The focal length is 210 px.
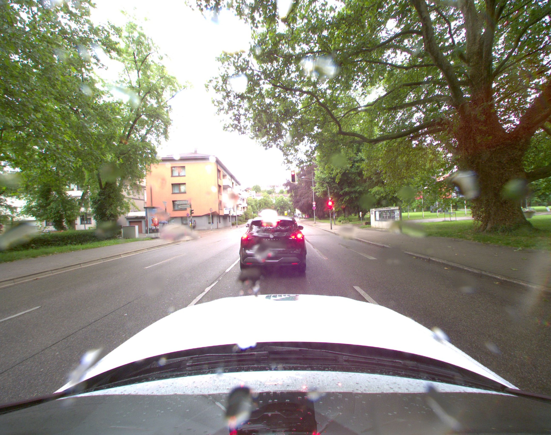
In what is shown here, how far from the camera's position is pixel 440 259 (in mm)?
6418

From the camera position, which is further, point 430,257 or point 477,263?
point 430,257

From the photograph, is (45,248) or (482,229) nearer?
(482,229)

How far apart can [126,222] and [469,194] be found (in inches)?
1828

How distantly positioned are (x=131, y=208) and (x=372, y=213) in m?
23.8

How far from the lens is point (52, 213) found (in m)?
17.5

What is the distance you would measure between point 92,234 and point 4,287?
1197 cm

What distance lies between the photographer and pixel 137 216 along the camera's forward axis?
1327 inches

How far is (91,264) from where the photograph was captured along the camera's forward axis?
8.61 metres

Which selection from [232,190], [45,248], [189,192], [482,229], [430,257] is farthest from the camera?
[232,190]

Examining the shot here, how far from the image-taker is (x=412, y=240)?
10.5m

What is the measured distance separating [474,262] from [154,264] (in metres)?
10.3

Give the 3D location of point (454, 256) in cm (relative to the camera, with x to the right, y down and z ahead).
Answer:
(560, 128, 661)

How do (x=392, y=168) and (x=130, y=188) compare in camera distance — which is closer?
(x=392, y=168)

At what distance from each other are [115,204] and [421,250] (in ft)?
69.8

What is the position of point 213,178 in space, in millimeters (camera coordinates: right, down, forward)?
(-10833, -6215, 33957)

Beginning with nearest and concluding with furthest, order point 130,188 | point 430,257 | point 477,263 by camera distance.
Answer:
1. point 477,263
2. point 430,257
3. point 130,188

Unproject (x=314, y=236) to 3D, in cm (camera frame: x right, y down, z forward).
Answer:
(274, 158, 1616)

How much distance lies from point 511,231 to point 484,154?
3.46 meters

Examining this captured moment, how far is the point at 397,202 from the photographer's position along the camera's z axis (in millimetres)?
36636

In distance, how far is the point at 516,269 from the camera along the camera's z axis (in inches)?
197

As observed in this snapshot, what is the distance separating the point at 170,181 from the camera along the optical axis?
3365 cm

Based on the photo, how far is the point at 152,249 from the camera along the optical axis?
1258 cm
